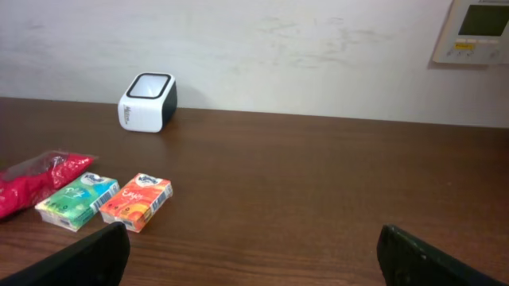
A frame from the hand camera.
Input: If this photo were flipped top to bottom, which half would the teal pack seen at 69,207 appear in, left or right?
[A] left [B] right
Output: A
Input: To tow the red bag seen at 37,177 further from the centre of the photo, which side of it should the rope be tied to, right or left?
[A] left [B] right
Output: A
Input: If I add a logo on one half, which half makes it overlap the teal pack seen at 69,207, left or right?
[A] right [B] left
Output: B
